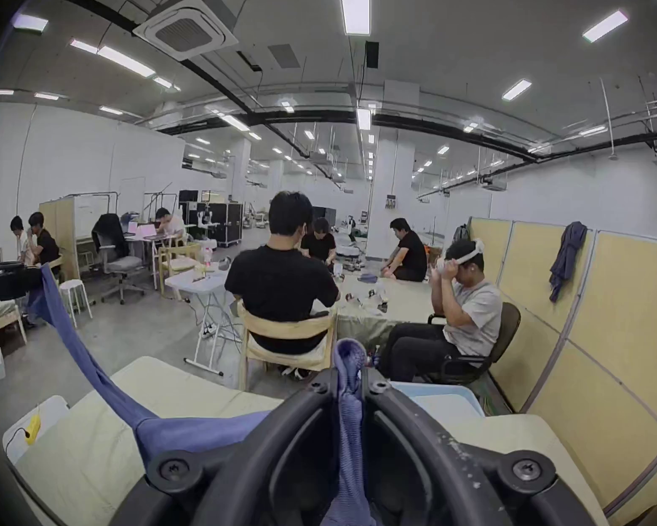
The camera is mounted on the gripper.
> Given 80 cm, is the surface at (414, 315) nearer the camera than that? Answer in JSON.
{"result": false}
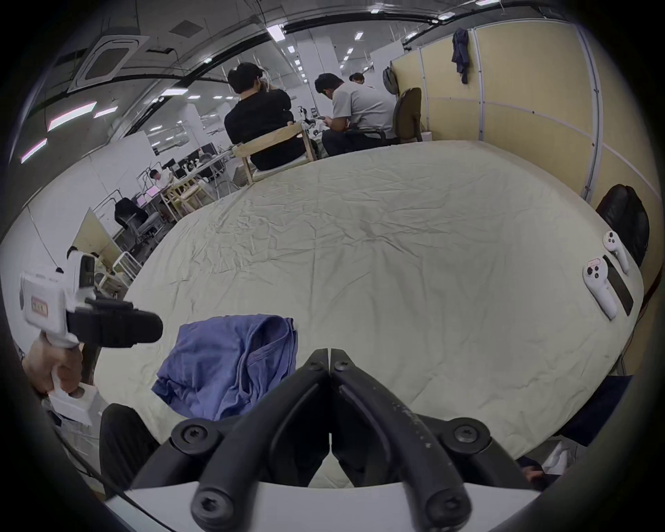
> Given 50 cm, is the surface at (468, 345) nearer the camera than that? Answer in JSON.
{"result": true}
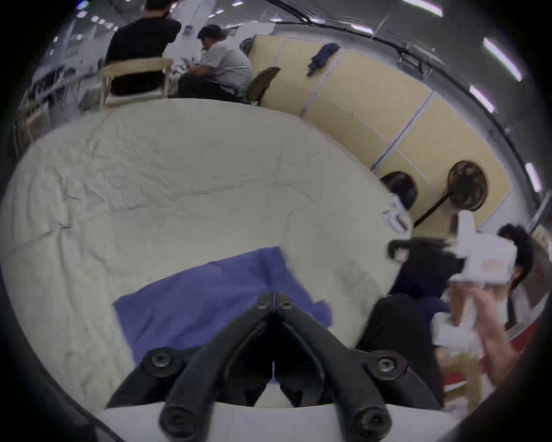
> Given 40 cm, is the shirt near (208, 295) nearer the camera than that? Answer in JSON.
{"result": true}
